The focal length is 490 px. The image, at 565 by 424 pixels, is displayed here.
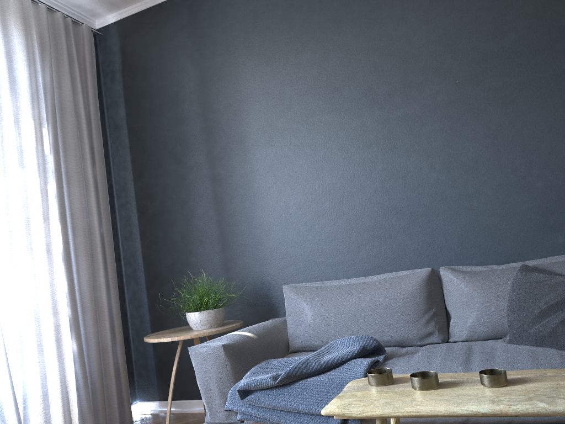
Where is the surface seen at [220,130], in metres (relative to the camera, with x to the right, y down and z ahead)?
(-0.42, -0.61, 3.37)

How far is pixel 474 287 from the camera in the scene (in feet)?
7.68

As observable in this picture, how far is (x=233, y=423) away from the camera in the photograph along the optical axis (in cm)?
227

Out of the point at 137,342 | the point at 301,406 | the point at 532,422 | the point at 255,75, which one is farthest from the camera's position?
the point at 137,342

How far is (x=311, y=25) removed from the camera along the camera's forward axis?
3128 millimetres

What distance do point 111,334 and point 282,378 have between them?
59.8 inches

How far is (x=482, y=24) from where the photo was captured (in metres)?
2.72

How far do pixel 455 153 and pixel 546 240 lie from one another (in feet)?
2.17

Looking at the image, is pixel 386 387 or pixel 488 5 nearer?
pixel 386 387

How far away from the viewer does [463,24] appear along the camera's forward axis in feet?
9.06

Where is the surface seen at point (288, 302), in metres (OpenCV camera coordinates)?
(0.04, 0.47, 2.78)

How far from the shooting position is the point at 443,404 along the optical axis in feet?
3.67

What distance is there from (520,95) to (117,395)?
2.98 m

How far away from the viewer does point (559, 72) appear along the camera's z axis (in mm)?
2566

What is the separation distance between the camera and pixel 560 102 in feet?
8.40

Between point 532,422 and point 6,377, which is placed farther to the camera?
point 6,377

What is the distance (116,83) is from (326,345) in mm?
2621

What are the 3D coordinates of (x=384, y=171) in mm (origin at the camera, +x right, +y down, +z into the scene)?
(609, -285, 2913)

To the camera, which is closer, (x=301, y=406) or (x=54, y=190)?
(x=301, y=406)

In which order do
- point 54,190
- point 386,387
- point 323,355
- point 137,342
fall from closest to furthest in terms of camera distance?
point 386,387 → point 323,355 → point 54,190 → point 137,342

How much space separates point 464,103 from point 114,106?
253 centimetres

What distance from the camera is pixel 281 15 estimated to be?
3.21m

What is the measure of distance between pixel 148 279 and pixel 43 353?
994 millimetres
